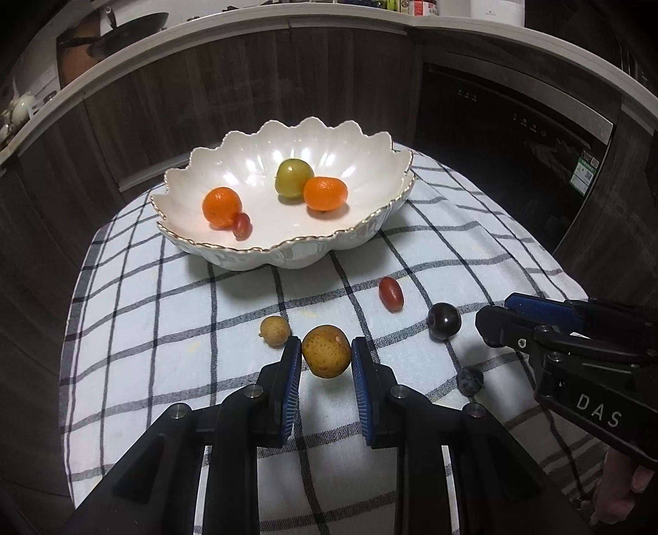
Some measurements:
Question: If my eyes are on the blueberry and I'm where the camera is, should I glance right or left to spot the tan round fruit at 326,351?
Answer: left

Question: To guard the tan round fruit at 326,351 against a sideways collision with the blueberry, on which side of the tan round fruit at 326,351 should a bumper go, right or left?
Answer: right

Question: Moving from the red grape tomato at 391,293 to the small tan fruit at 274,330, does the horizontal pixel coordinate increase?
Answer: no

